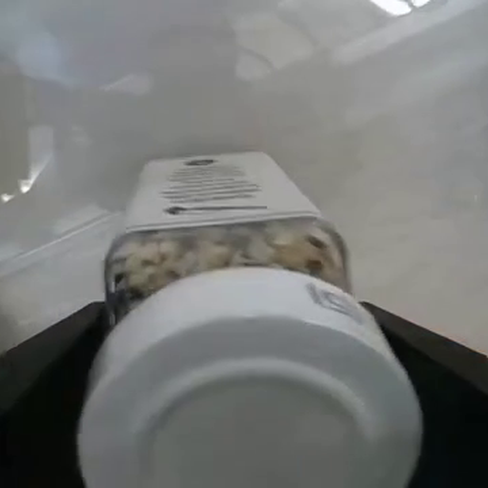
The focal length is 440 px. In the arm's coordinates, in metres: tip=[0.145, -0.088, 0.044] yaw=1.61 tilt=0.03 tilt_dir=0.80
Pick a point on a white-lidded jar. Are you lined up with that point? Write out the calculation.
White-lidded jar: pixel (248, 393)
Where the gripper would land: (217, 240)
Gap right in the image ≈ -0.004 m
Gap up in the image ≈ 0.021 m (measured parallel to the ground, though from here the point appears below the landing spot)
Image right, in the arm's axes = (cos(yaw), sin(yaw)) = (cos(1.61), sin(1.61)) = (-0.039, 0.999)
Image up, in the arm's axes = (-sin(yaw), cos(yaw)) = (-0.999, -0.039)
Move = gap right × image right + gap up × image up = -0.004 × (-0.039, 0.999) + 0.021 × (-0.999, -0.039) = (-0.021, -0.005) m
Goal = tip + move = (0.145, -0.088) + (-0.021, -0.005) = (0.124, -0.093) m
Length of the move = √((-0.021)² + (-0.005)²) = 0.022 m
Lined up (within 0.02 m)? 0.022 ≥ 0.02, so no
